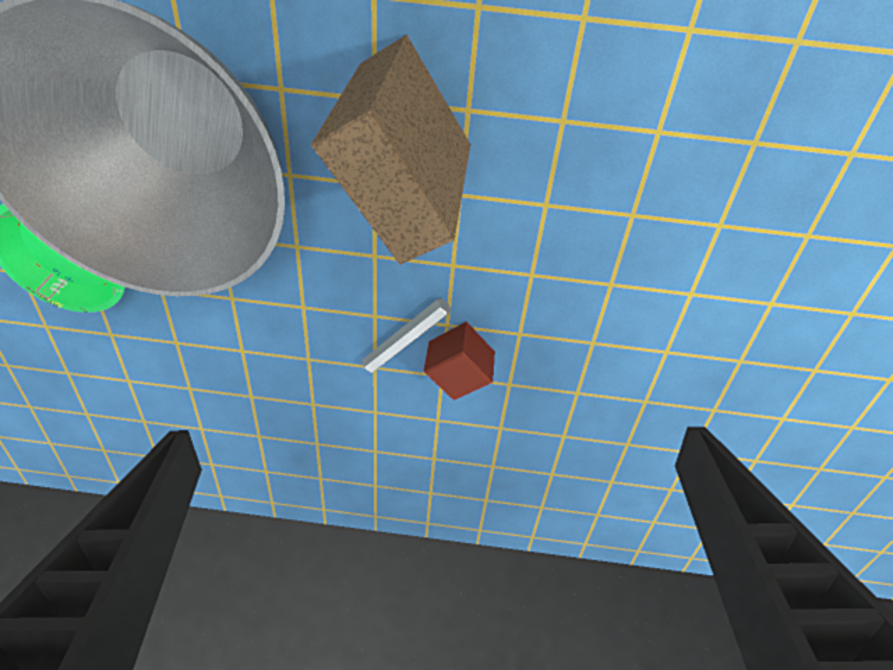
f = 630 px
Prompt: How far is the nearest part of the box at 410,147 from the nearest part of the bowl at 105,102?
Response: 2.0 centimeters.

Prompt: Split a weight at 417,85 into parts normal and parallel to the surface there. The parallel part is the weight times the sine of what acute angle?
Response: 90°.

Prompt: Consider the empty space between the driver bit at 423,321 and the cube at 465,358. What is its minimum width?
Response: 0.6 centimeters.

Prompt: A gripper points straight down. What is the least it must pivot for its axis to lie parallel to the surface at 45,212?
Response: 25°.

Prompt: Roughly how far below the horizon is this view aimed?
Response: 48°.

